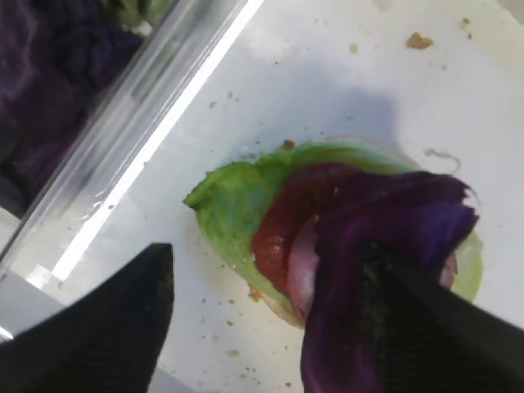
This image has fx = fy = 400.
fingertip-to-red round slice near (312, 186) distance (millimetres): 48
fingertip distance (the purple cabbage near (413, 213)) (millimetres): 47
